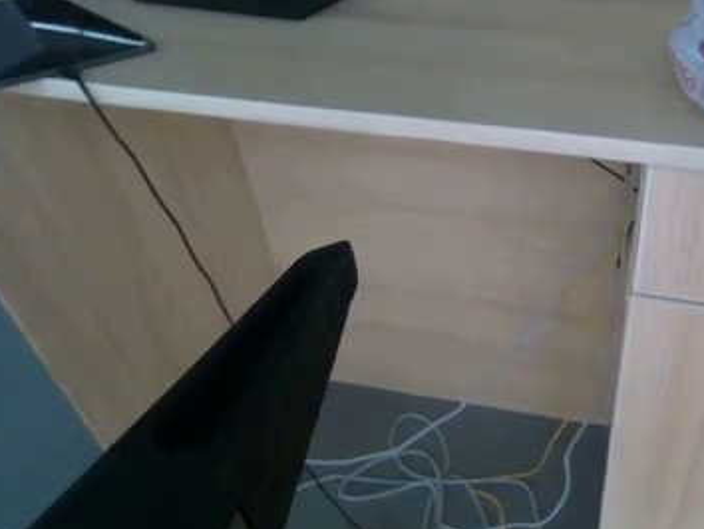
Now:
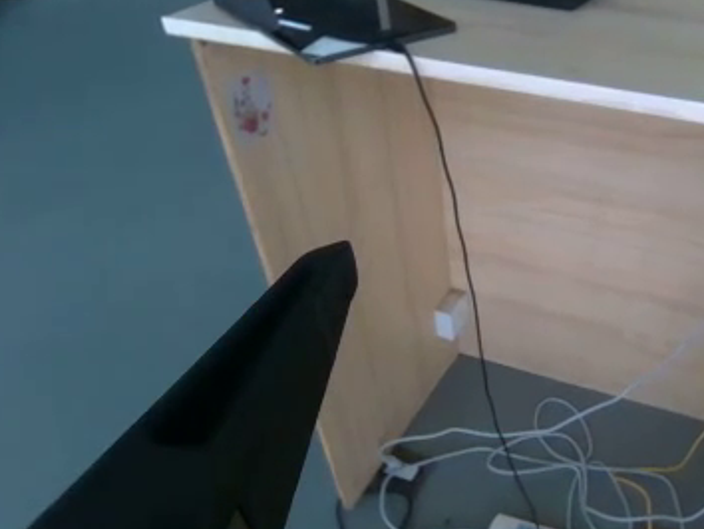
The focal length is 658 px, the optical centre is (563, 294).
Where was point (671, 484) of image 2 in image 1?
[529, 488]
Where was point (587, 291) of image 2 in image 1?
[423, 302]
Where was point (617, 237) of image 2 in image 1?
[440, 246]
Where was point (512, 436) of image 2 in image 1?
[364, 459]
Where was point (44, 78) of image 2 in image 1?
out of view
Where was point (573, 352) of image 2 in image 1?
[423, 365]
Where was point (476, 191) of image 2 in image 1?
[290, 211]
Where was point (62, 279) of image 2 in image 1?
out of view
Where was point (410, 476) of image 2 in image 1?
hidden
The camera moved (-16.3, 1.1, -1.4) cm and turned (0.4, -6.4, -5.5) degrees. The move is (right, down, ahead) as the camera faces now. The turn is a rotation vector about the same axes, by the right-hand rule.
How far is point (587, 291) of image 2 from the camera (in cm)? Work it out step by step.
Match in image 1: (423, 302)
Lens distortion: small
Corrected for the turn = (423, 302) rotated by (-0.4, 6.4, 5.5) degrees = (498, 297)
Disparity in x = 498 - 587 = -89 px
Pixels from centre = 498 - 563 = -65 px
Depth = (focal length * move right - pixels from centre * move ahead) / disparity = (658 * (-16.3) - (-65) * (-1.4)) / (-89) = (-10725.4 - 91) / (-89) = -10816.4 / (-89) = 121.5 cm
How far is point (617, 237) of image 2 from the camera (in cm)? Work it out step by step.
Match in image 1: (440, 246)
Lens distortion: small
Corrected for the turn = (440, 246) rotated by (-0.4, 6.4, 5.5) degrees = (520, 243)
Disparity in x = 520 - 617 = -97 px
Pixels from centre = 520 - 563 = -43 px
Depth = (focal length * move right - pixels from centre * move ahead) / disparity = (658 * (-16.3) - (-43) * (-1.4)) / (-97) = (-10725.4 - 60.2) / (-97) = -10785.6 / (-97) = 111.2 cm
